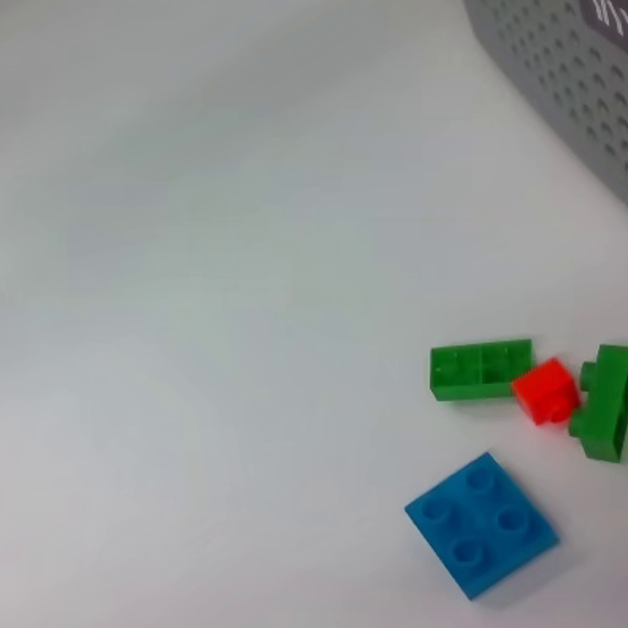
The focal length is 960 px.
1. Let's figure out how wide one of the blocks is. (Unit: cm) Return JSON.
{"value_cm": 3.1}
